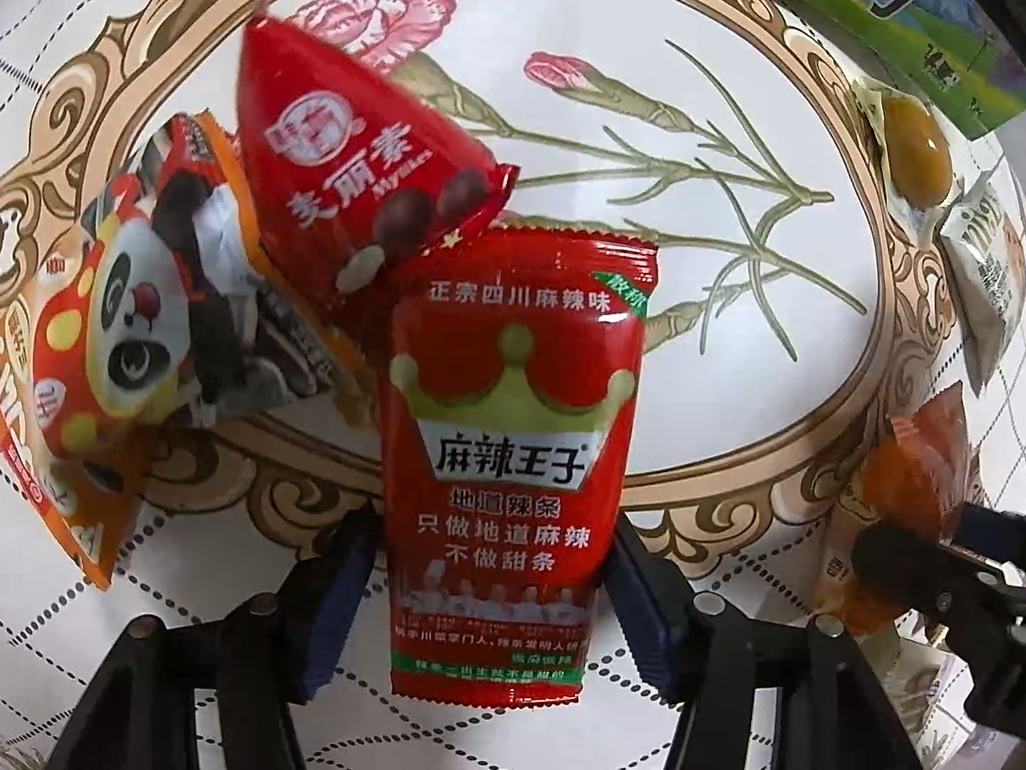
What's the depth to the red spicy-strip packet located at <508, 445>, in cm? 8 centimetres.
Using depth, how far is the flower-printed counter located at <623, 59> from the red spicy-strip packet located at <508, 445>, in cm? 12 centimetres.
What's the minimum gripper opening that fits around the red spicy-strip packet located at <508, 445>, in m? 0.05 metres.
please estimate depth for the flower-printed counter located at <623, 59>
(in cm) 10 centimetres.
